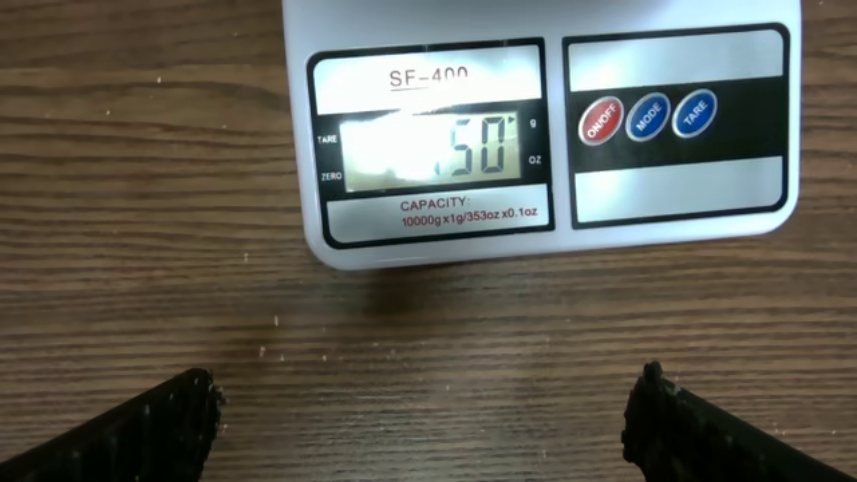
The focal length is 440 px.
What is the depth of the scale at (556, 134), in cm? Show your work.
Physical size: about 15.1 cm
Edge pixels: (293, 135), (800, 135)
Size in the image = 800 - 293 = 507 px
Distance = focal length * physical size / size in the image = 440 * 15.1 / 507 = 13.1 cm
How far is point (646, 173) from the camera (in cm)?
13.0
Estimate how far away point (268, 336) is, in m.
0.140
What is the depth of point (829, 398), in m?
0.147
